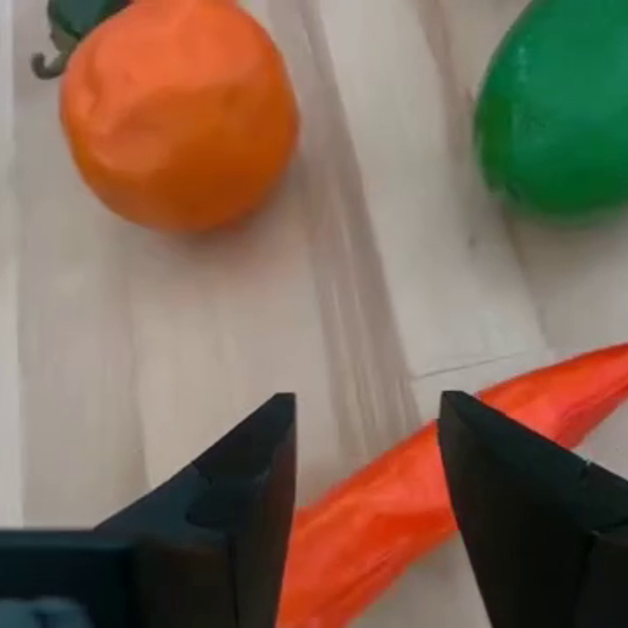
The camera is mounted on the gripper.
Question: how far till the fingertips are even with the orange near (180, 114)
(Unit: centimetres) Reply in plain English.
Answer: The approach-axis offset between the TCP and the orange near (180, 114) is 7.2 centimetres.

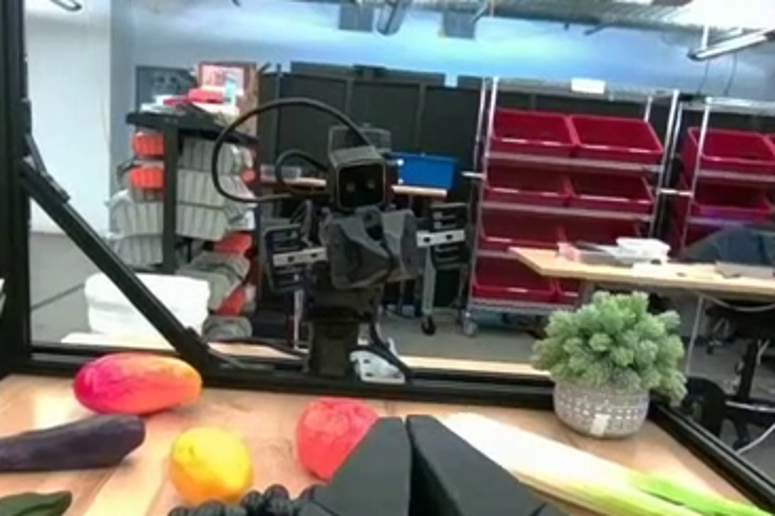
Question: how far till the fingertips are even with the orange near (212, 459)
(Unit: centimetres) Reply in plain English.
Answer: The approach-axis offset between the TCP and the orange near (212, 459) is 32.2 centimetres.

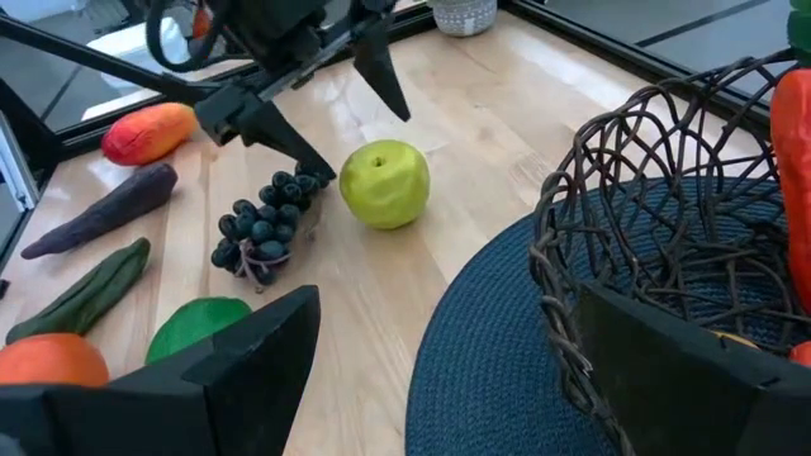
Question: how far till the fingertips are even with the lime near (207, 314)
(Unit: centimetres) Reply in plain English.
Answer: The approach-axis offset between the TCP and the lime near (207, 314) is 12.7 centimetres.

